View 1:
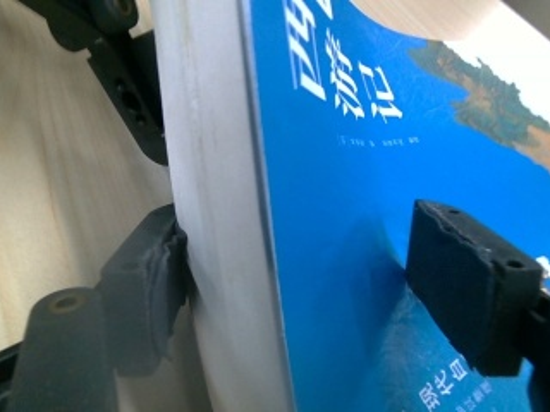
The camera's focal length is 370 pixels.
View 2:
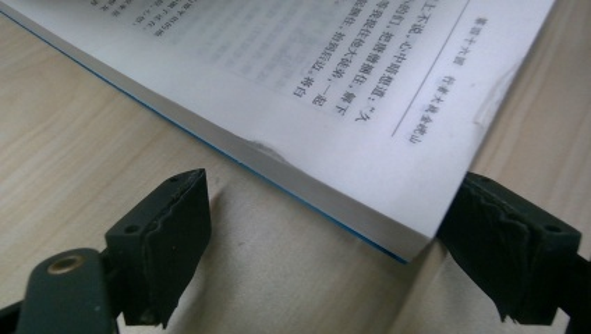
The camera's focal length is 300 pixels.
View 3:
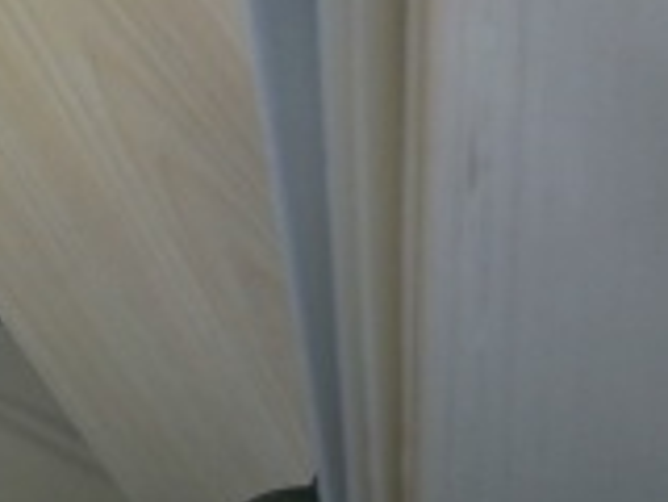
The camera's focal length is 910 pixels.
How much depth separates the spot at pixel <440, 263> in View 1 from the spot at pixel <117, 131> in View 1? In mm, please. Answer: 56
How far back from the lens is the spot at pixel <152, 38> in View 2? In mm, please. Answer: 105
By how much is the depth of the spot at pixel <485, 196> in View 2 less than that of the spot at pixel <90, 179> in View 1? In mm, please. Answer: 55
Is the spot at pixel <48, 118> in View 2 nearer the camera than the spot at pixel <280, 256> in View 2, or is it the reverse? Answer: spot at pixel <280, 256> in View 2
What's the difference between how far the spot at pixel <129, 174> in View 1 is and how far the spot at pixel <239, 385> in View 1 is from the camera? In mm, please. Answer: 58
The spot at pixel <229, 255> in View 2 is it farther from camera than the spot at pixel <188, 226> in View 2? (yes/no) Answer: Yes.
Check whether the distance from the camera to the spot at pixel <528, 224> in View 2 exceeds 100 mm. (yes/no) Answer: No.
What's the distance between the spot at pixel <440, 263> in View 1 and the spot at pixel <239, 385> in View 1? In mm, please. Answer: 52
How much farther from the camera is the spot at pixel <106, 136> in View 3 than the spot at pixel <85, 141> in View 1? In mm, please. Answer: 175
